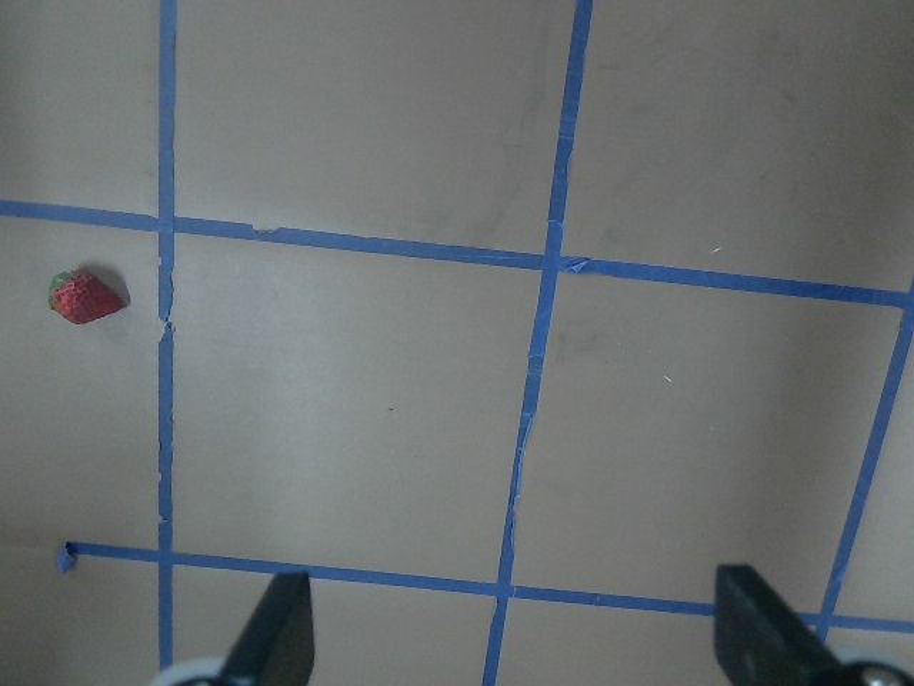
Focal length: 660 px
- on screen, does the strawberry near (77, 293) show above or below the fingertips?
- above
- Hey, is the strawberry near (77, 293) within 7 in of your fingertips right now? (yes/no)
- no
